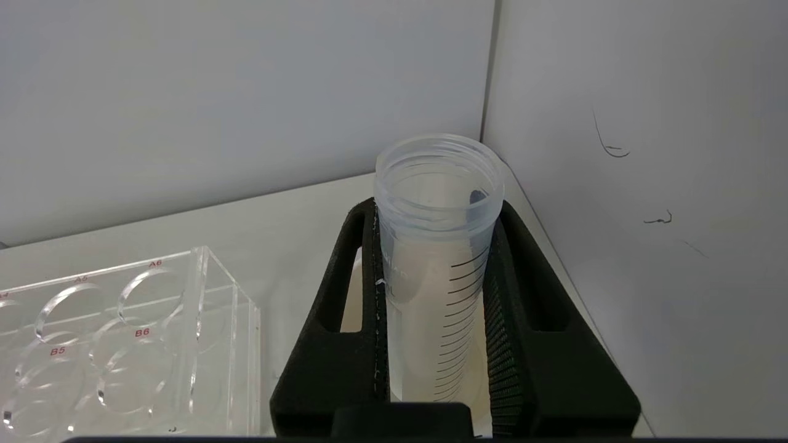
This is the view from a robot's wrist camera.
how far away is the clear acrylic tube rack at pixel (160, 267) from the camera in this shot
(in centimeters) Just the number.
19.8
